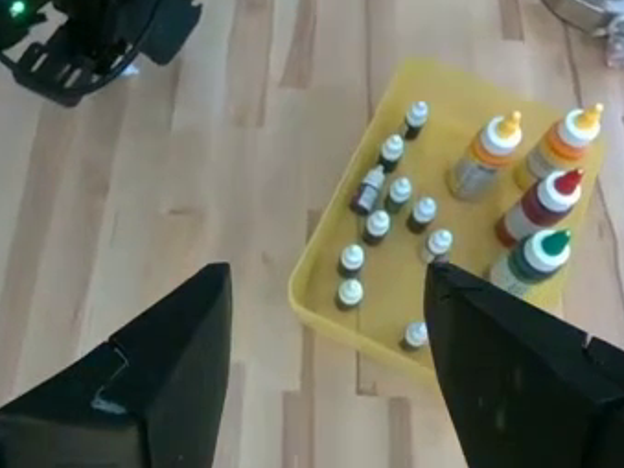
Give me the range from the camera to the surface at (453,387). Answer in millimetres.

Around 105 mm

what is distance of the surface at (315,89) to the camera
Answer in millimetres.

Around 580 mm

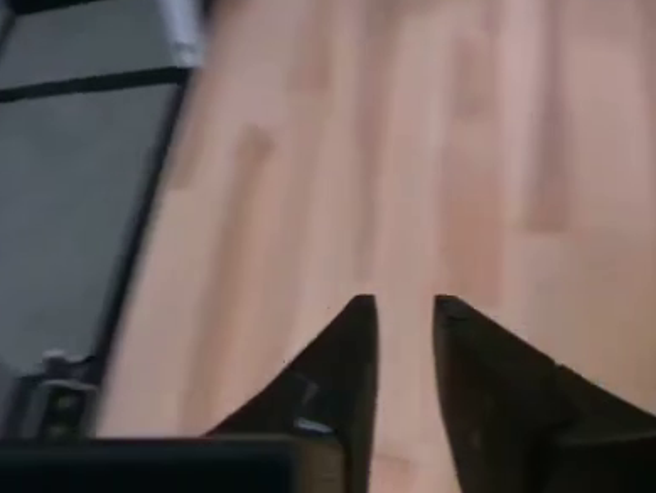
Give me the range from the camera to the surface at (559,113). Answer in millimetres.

Around 366 mm

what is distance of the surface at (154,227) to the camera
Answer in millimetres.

Around 451 mm

